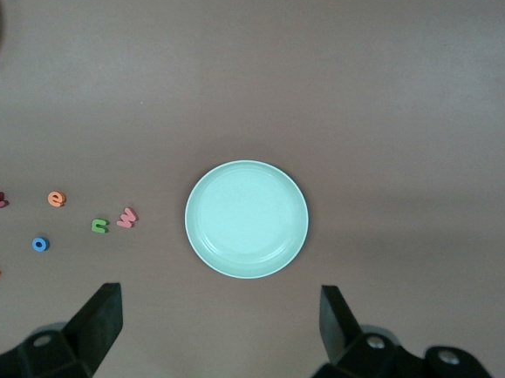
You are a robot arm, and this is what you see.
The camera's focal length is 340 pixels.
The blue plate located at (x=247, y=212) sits 56.2 cm from the camera.
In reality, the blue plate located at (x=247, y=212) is 19.7 cm wide.
